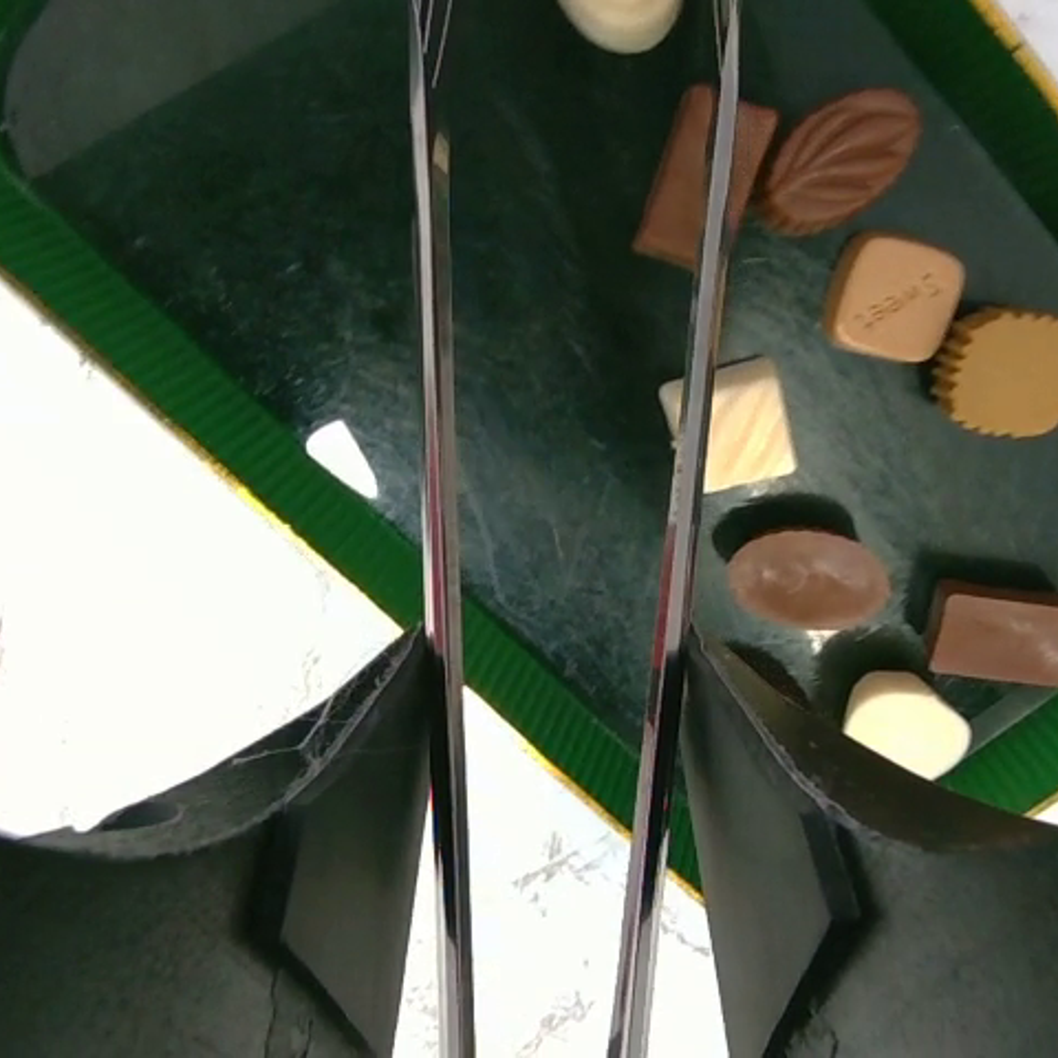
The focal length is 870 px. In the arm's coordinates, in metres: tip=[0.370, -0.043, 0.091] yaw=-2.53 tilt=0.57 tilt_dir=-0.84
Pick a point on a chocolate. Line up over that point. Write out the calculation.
Chocolate: at (891, 294)
Where the gripper would land: (579, 524)
Gap right in the image ≈ 0.069 m
Gap up in the image ≈ 0.058 m
Image right, in the arm's axes = (cos(yaw), sin(yaw)) = (cos(-2.53), sin(-2.53)) = (-0.819, -0.574)
Image up, in the arm's axes = (-sin(yaw), cos(yaw)) = (0.574, -0.819)
Move = gap right · image right + gap up · image up = 0.069 · (-0.819, -0.574) + 0.058 · (0.574, -0.819) = (-0.023, -0.087) m
Target = tip + move = (0.370, -0.043) + (-0.023, -0.087) = (0.347, -0.130) m
Length of the move = √((-0.023)² + (-0.087)²) = 0.090 m
Already lined up (within 0.02 m)? 0.090 ≥ 0.02, so no
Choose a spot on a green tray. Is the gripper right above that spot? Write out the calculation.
Green tray: at (131, 307)
Where the gripper would land: (579, 524)
Gap right in the image ≈ -0.107 m
Gap up in the image ≈ 0.054 m
Image right, in the arm's axes = (cos(yaw), sin(yaw)) = (cos(-2.53), sin(-2.53)) = (-0.819, -0.574)
Image up, in the arm's axes = (-sin(yaw), cos(yaw)) = (0.574, -0.819)
Move = gap right · image right + gap up · image up = -0.107 · (-0.819, -0.574) + 0.054 · (0.574, -0.819) = (0.119, 0.017) m
Target = tip + move = (0.370, -0.043) + (0.119, 0.017) = (0.489, -0.026) m
Length of the move = √(0.119² + 0.017²) = 0.120 m
Lined up (within 0.02 m)? 0.120 ≥ 0.02, so no
